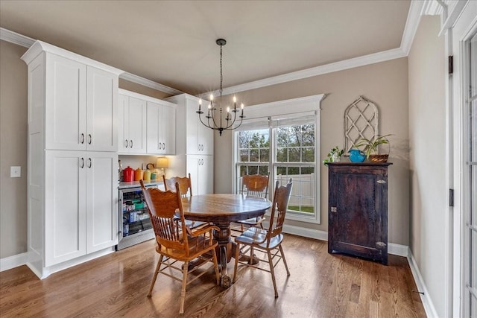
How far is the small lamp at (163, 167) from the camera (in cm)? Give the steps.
Edges: (164, 156), (164, 175)
Actual span ≈ 36.2 cm
Apparent span = 175 - 156 = 19 px
Focal length ≈ 230 px
Depth = focal length · actual span / apparent span = 230 · 36.2 / 19 = 438.2 cm
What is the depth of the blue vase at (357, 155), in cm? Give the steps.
Edges: (349, 156), (365, 156)
Actual span ≈ 21.4 cm
Apparent span = 365 - 349 = 16 px
Depth = focal length · actual span / apparent span = 230 · 21.4 / 16 = 307.6 cm
